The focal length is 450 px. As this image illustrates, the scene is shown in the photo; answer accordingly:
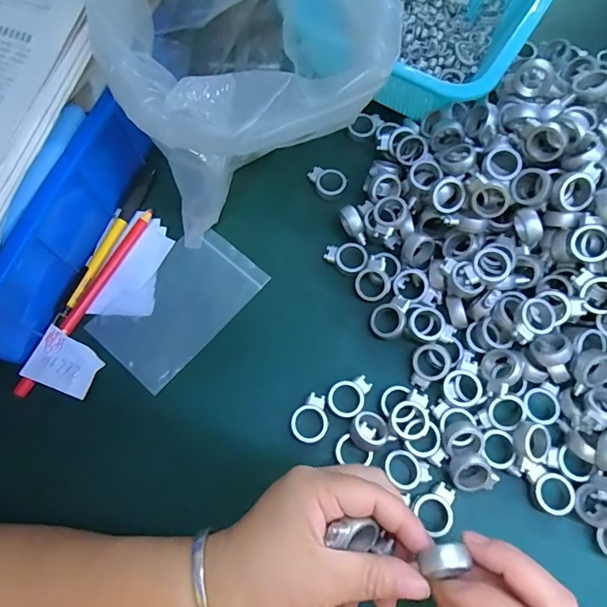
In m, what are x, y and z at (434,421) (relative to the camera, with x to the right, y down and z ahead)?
(0.091, 0.083, 0.311)

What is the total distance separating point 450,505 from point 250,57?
0.38 m

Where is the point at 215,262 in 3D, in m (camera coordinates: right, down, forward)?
(-0.070, -0.033, 0.356)

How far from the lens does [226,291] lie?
0.35m

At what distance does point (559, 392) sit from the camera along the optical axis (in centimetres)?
31.7

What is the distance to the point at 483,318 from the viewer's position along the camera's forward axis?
0.33 meters

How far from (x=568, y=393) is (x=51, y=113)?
38.2 cm

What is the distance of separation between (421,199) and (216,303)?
18.0 cm

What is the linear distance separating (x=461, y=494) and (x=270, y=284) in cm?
20.2

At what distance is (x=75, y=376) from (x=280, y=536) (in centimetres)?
19.3

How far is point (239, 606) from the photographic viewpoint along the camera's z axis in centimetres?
21.4

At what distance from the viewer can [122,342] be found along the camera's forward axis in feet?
1.10

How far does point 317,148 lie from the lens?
39.1 centimetres

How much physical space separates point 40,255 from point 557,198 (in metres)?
0.37

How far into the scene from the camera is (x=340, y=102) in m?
0.27

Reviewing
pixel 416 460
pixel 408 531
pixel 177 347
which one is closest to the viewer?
pixel 408 531

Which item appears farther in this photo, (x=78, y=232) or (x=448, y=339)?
(x=78, y=232)

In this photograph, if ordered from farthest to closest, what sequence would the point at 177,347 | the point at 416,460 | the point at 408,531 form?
the point at 177,347 > the point at 416,460 > the point at 408,531

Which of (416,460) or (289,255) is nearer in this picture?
(416,460)

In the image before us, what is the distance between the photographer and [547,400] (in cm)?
32.0

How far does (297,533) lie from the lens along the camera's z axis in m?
0.22

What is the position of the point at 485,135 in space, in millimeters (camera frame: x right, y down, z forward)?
(135, -125, 331)

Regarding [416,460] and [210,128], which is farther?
[416,460]
